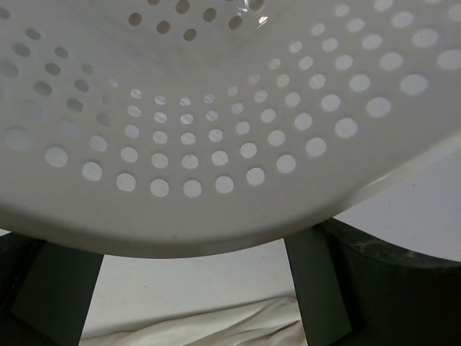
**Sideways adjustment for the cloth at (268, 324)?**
Best guess: 7.6 centimetres right.

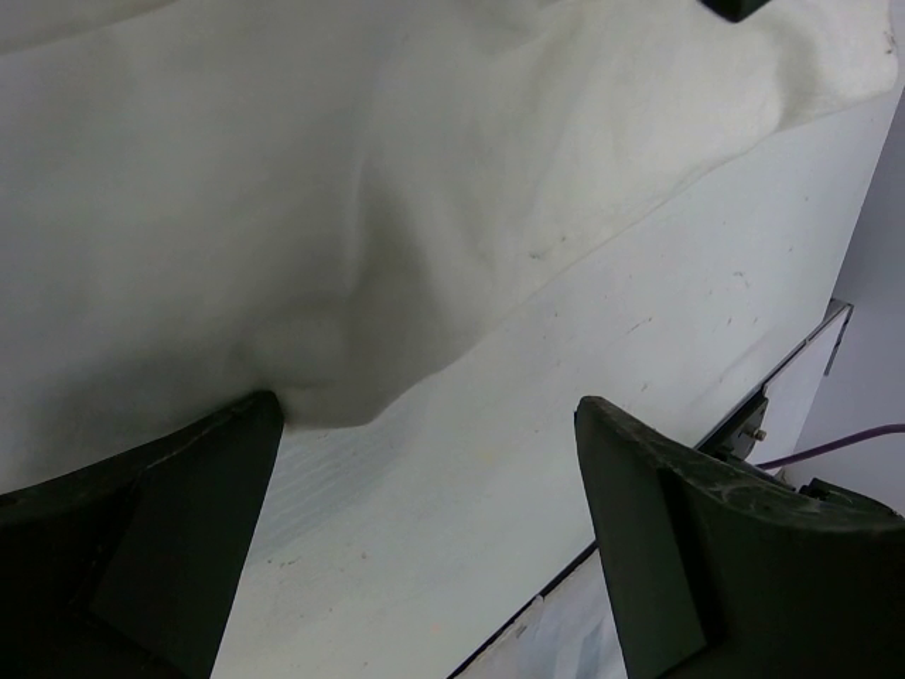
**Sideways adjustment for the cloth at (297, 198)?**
Best guess: 2.9 centimetres left.

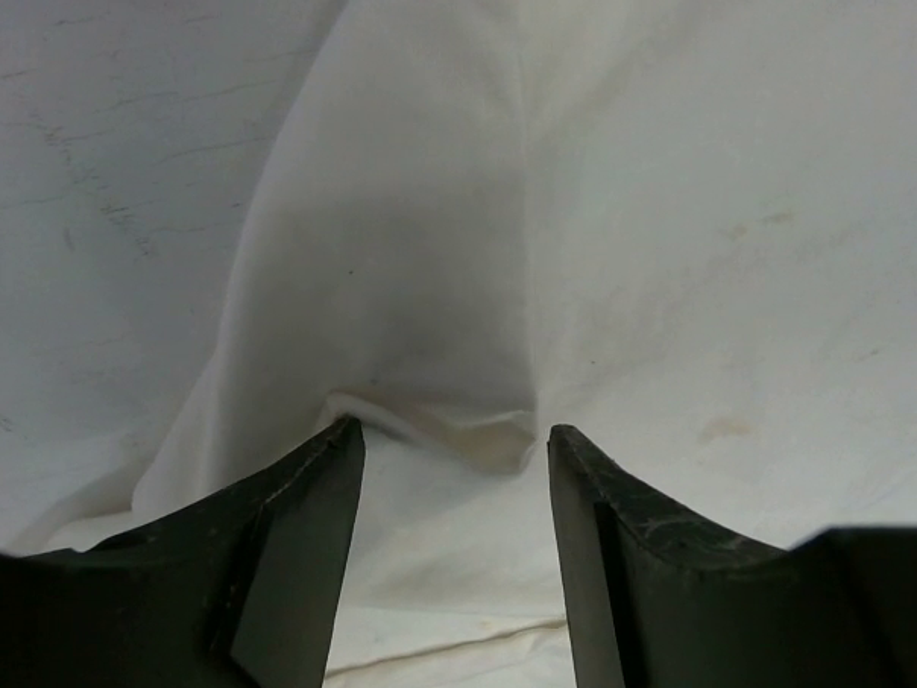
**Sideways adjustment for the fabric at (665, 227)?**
Best guess: 5.1 centimetres right.

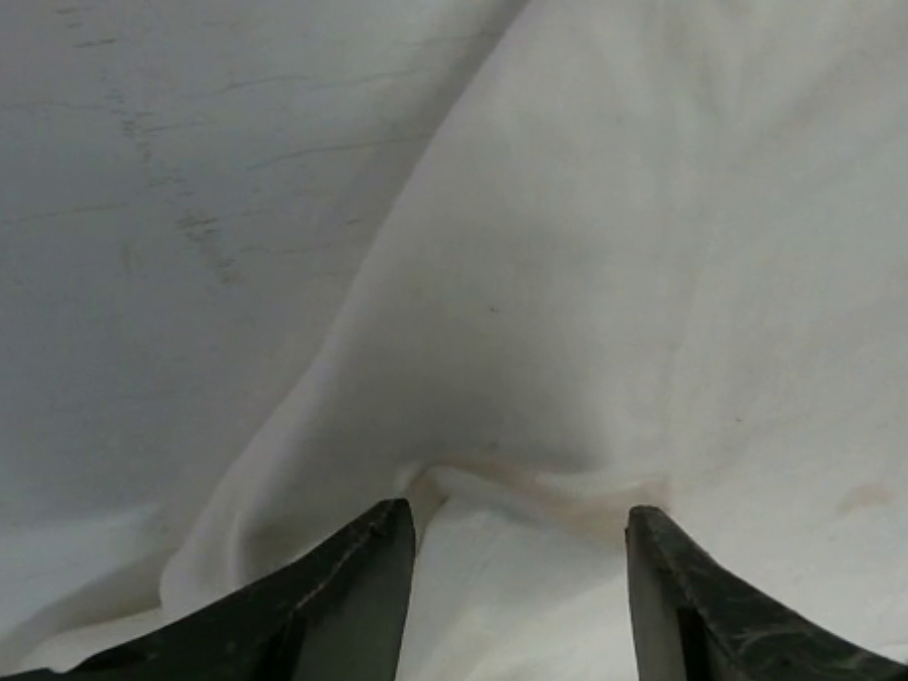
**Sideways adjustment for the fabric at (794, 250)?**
Best guess: 5.5 centimetres right.

